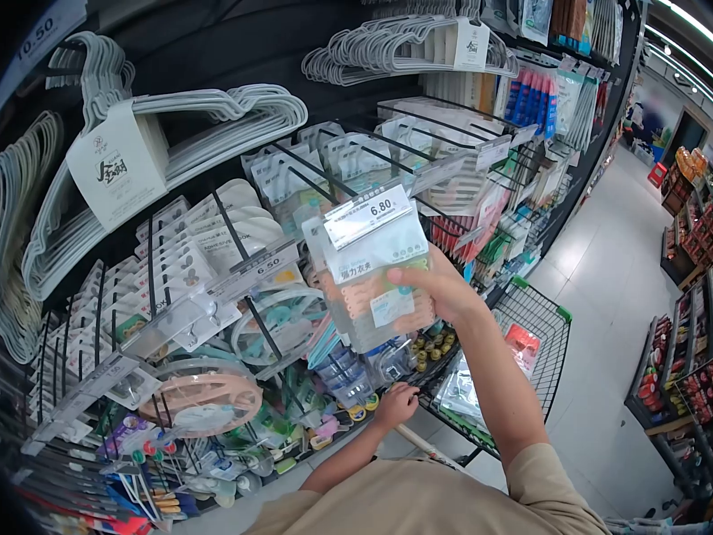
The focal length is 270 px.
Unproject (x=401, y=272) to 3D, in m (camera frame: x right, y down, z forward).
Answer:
(0.050, 0.005, 0.303)

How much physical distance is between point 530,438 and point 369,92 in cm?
82.3

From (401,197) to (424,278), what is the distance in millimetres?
95

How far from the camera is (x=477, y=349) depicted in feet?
1.091

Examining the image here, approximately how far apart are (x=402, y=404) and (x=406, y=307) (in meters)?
0.398

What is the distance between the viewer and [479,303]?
0.328 meters

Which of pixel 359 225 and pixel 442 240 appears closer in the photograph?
pixel 359 225

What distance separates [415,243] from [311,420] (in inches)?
35.95

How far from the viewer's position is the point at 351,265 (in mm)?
293

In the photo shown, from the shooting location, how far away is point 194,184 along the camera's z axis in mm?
477

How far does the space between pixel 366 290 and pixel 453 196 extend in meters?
0.447

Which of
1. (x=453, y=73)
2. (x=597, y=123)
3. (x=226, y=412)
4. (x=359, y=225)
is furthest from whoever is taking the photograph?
(x=597, y=123)

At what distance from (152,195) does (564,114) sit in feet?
3.438

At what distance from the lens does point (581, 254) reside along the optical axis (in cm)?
214.1

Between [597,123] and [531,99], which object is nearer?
[531,99]

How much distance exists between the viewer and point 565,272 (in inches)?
80.84

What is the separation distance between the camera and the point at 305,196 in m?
0.493

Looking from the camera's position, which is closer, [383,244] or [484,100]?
[383,244]

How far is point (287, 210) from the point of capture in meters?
0.483

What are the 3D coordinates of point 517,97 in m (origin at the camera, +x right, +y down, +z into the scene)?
(0.426, -0.468, 0.541)

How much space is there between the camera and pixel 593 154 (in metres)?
1.094

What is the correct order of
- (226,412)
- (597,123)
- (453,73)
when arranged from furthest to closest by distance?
(597,123) > (226,412) > (453,73)

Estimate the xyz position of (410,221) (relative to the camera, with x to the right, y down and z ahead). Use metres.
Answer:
(0.062, -0.053, 0.307)
